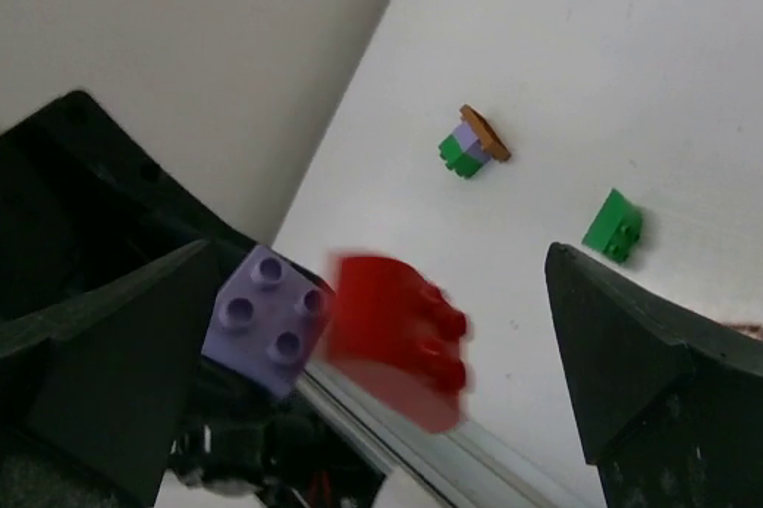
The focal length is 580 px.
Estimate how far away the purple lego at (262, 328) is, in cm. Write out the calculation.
True size: about 3.2 cm
Opposite edges: (238, 371), (295, 270)
Size in pixels = sqrt((295 - 238)^2 + (371 - 270)^2) = 116 px
Distance from the camera = focal length * true size / size in pixels = 580 * 3.2 / 116 = 16.0 cm
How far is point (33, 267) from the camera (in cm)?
18.2
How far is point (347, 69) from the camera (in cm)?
84.1
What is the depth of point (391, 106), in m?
0.699
